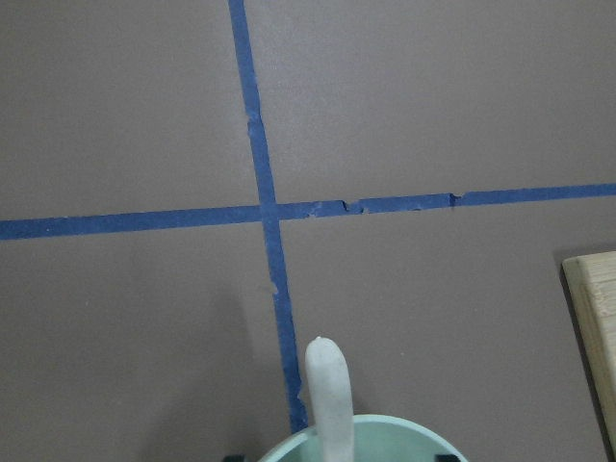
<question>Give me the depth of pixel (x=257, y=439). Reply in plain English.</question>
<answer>22.7 centimetres from the camera.</answer>
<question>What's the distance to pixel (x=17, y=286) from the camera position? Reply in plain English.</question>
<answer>Somewhere near 21.1 centimetres.</answer>
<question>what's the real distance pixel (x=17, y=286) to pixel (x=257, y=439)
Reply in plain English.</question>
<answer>~13.8 centimetres</answer>
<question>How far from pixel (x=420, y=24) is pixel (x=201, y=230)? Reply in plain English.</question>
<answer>Just about 21.9 centimetres.</answer>
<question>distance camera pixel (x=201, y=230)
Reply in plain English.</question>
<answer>24.3 centimetres.</answer>
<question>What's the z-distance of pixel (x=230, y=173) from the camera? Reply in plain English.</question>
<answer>The depth is 25.5 centimetres.</answer>
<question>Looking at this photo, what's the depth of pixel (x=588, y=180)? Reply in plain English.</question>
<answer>About 33.9 centimetres.</answer>
